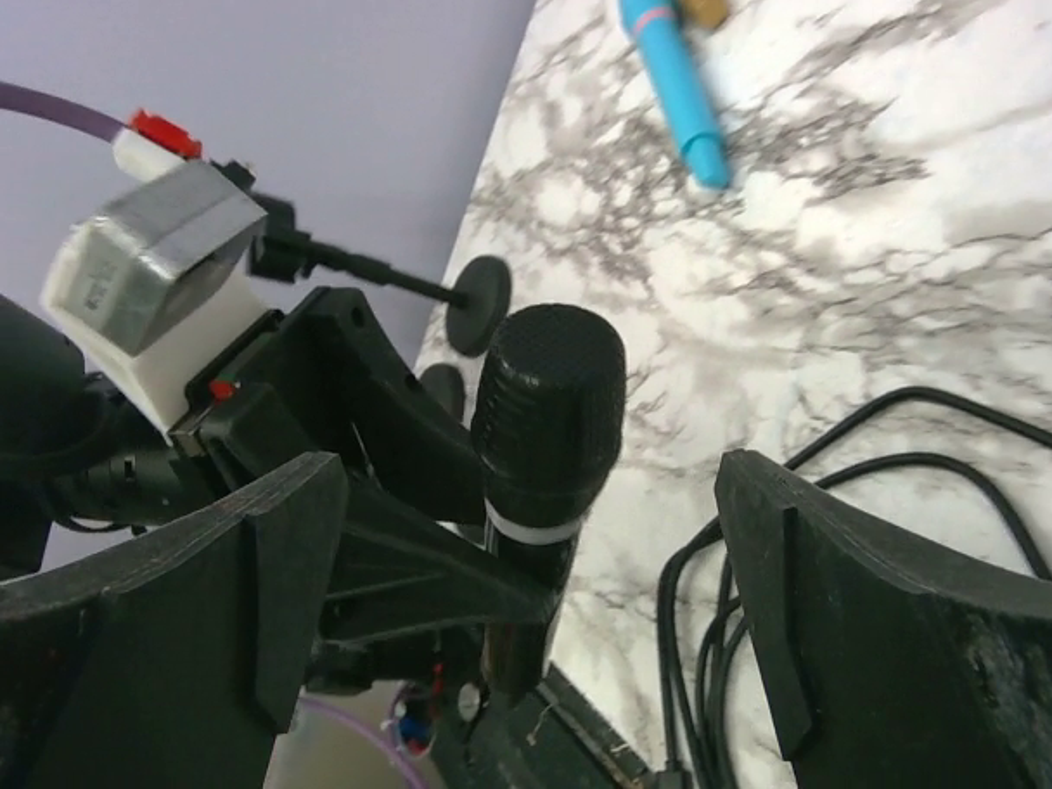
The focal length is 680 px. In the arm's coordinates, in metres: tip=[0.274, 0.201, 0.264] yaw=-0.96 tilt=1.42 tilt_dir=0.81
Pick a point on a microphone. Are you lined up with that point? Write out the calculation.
Microphone: pixel (551, 391)
Going straight down, the gripper lands at: (995, 578)
Gap right in the image ≈ -0.003 m
Gap up in the image ≈ 0.022 m
Image right, in the arm's axes = (cos(yaw), sin(yaw)) = (cos(-0.96), sin(-0.96)) = (0.574, -0.819)
Image up, in the arm's axes = (-sin(yaw), cos(yaw)) = (0.819, 0.574)
Move = gap right × image right + gap up × image up = -0.003 × (0.574, -0.819) + 0.022 × (0.819, 0.574) = (0.016, 0.015) m
New position = tip + move = (0.274, 0.201) + (0.016, 0.015) = (0.290, 0.216) m
Distance to move = √(0.016² + 0.015²) = 0.022 m
Lined up (within 0.02 m)? 0.022 ≥ 0.02, so no
